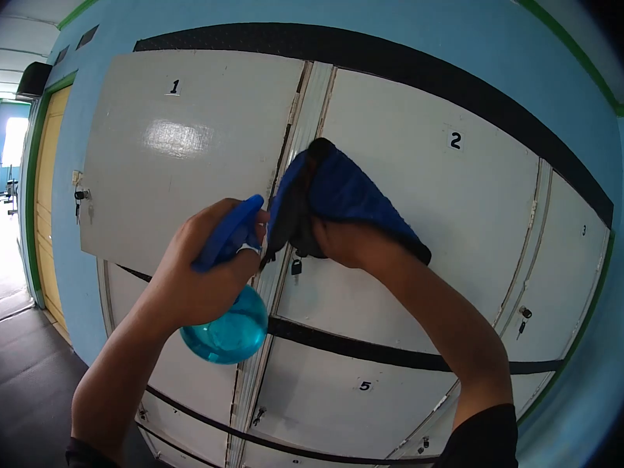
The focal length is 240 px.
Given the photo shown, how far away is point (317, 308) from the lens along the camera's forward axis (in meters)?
0.384

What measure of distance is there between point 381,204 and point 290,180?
123 mm

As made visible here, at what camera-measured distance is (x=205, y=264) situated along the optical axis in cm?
16.3

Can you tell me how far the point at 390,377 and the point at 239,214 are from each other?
432 mm

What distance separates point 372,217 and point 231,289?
0.616 ft

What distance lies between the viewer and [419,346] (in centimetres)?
37.6

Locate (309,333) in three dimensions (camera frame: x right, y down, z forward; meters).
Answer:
(-0.002, 0.173, 0.394)

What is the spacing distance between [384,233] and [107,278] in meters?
0.644

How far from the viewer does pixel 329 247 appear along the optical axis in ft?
1.083

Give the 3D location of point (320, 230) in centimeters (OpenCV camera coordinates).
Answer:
(1.1, -0.4, 33.3)

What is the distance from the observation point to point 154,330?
0.498 ft

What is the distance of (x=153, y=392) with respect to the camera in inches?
19.66

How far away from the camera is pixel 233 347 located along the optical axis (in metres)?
0.219

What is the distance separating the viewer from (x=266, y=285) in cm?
38.7

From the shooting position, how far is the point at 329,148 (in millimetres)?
316

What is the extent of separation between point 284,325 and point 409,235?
0.844 feet

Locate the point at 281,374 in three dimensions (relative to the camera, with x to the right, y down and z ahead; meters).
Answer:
(-0.061, 0.300, 0.449)
